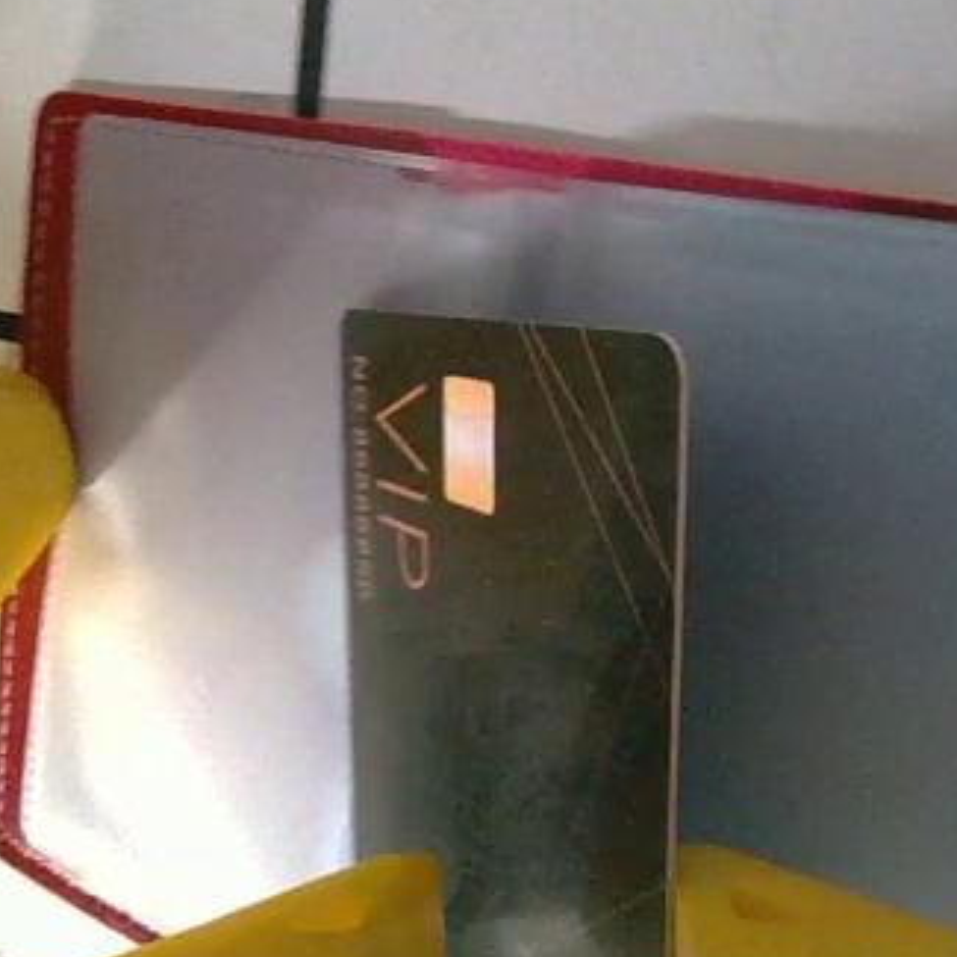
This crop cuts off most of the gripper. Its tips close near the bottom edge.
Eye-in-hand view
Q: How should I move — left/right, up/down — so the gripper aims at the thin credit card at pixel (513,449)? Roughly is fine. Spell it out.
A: left zero centimetres, then up four centimetres
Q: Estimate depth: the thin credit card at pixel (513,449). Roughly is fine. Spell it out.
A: eight centimetres
